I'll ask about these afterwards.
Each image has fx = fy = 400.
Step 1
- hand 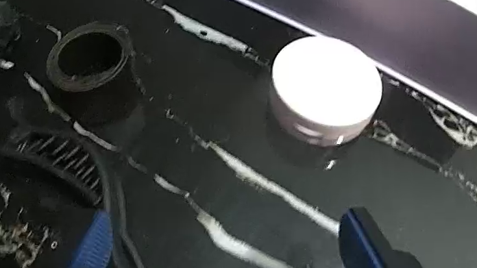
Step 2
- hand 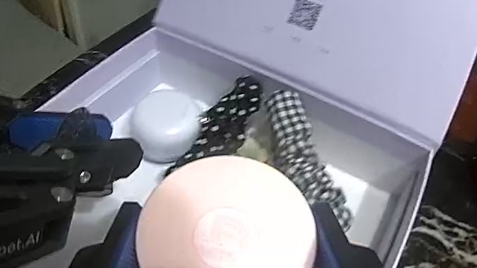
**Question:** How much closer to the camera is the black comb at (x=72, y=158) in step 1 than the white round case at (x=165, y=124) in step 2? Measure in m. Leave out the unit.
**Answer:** 0.108

